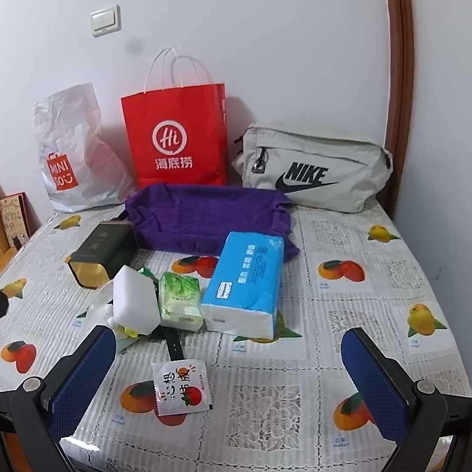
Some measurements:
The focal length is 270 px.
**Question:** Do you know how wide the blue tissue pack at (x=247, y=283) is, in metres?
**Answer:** About 0.089 metres.

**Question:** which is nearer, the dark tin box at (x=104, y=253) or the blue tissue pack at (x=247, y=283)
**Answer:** It looks like the blue tissue pack is nearer.

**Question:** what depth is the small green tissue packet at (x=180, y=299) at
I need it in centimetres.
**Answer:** Depth: 33.2 centimetres.

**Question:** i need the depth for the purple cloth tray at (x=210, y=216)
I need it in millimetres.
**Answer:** 567 millimetres.

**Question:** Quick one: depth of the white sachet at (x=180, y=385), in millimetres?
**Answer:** The camera is 269 millimetres from the white sachet at (x=180, y=385).

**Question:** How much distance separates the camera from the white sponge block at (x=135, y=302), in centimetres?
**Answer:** 29.0 centimetres, roughly.

